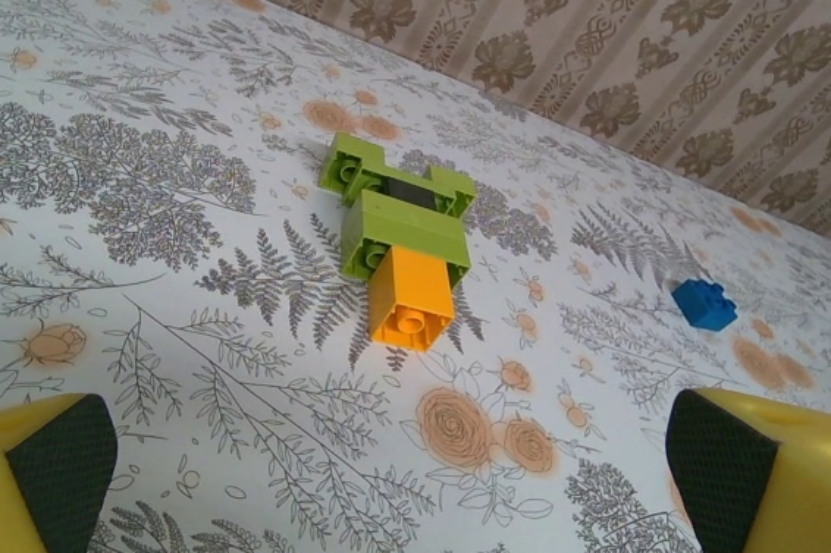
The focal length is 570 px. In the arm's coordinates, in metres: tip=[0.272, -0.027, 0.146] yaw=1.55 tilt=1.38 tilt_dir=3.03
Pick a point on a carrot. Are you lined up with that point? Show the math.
Carrot: at (400, 213)
Where the gripper would land, going straight down: below the picture
Error right in the picture ~ 0.055 m
Error up in the picture ~ 0.194 m
Picture right, in the arm's axes = (cos(yaw), sin(yaw)) = (cos(1.55), sin(1.55)) = (0.021, 1.000)
Picture up, in the arm's axes = (-sin(yaw), cos(yaw)) = (-1.000, 0.021)
Move = error right * picture right + error up * picture up = 0.055 * (0.021, 1.000) + 0.194 * (-1.000, 0.021) = (-0.193, 0.059) m
Goal = tip + move = (0.272, -0.027) + (-0.193, 0.059) = (0.079, 0.032) m
Distance to move = sqrt((-0.193)**2 + 0.059**2) = 0.202 m
Lined up (within 0.02 m)? 0.202 >= 0.02, so no
